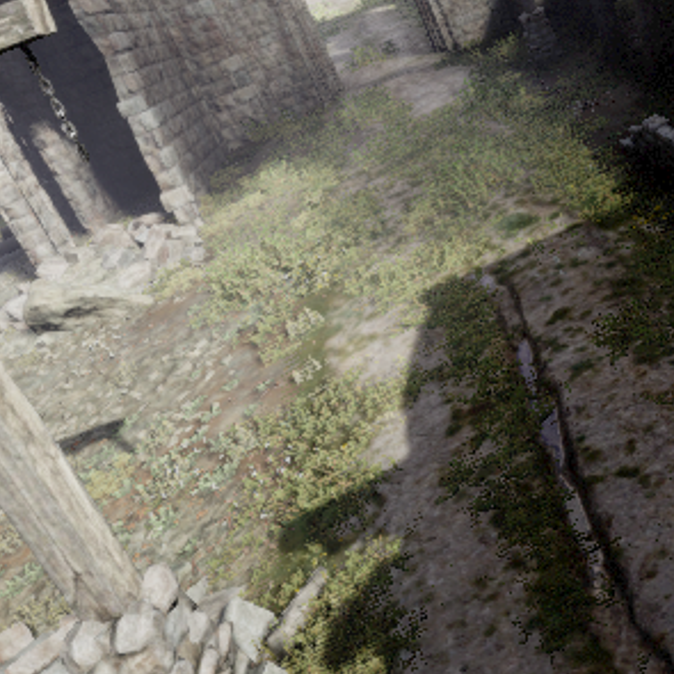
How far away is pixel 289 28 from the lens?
19.4 m

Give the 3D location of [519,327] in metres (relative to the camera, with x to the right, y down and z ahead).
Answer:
(1.97, -0.11, 7.78)

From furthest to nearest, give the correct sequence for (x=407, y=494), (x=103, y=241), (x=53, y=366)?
(x=103, y=241)
(x=53, y=366)
(x=407, y=494)

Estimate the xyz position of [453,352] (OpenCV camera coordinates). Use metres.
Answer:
(1.28, 0.14, 7.98)

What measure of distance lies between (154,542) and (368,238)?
5.31 metres

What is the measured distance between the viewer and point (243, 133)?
2055cm

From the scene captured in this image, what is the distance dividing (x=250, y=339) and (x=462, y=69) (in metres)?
10.7

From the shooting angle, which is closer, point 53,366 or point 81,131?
point 53,366

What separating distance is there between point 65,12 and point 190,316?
38.4 ft

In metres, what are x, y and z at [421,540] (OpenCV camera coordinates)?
(0.71, 1.52, 6.11)

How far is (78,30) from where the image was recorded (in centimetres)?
1954

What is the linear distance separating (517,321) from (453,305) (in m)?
1.05

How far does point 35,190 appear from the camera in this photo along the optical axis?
17.4m

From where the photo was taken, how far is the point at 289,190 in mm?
15616

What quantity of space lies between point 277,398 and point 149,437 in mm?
1664

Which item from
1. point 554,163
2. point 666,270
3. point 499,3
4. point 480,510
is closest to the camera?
point 480,510

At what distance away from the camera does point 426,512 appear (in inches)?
249

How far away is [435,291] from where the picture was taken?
9.03 m

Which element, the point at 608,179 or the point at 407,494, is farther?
the point at 608,179

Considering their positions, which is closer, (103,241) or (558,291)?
(558,291)

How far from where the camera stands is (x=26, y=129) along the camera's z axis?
18.8 meters

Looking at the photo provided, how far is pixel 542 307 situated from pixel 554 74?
349 inches

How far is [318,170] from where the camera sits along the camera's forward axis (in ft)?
51.5
